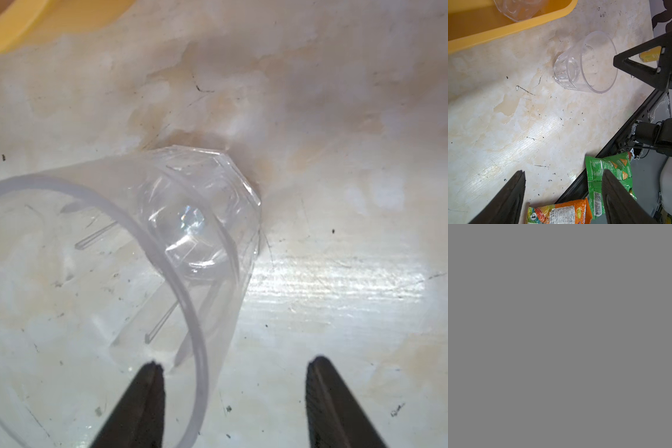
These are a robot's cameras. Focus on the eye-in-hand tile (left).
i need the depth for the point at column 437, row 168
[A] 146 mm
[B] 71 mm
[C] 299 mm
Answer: [A]
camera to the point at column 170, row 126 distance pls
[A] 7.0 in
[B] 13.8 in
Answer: [A]
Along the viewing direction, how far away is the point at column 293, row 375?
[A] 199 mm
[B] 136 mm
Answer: [A]
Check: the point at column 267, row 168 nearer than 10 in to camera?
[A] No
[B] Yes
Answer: [B]
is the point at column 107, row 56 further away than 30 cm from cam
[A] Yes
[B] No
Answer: [B]
